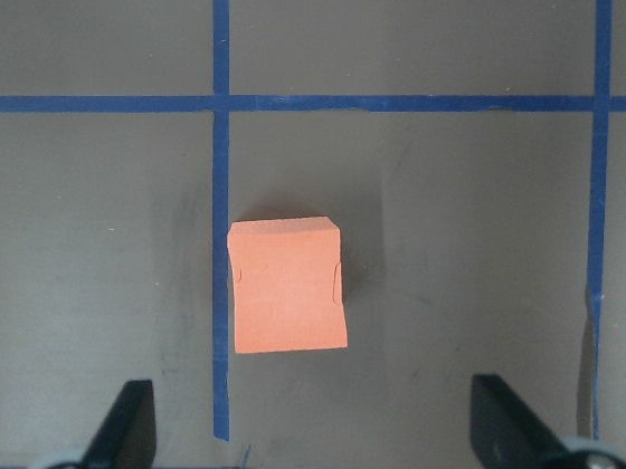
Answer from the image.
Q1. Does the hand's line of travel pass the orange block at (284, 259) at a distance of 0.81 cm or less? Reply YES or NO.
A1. NO.

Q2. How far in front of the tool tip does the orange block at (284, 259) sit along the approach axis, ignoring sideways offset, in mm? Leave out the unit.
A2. 109

